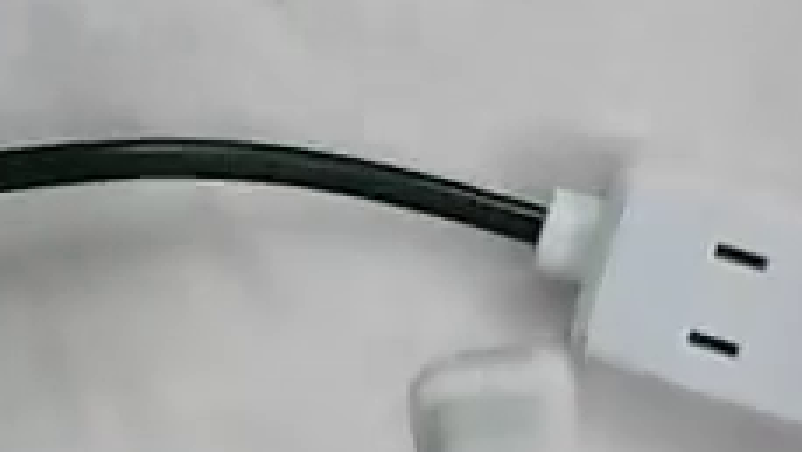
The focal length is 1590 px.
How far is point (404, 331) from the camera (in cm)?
22.7
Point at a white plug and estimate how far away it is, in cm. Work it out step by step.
Location: (786, 313)
Endpoints: (721, 401), (770, 207)
Apparent span = sqrt((770 - 721)^2 + (401 - 207)^2) = 200 px
Actual span: about 2.8 cm
Depth = focal length * actual span / apparent span = 1590 * 2.8 / 200 = 22.3 cm
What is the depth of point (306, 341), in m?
0.228
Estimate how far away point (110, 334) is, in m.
0.228
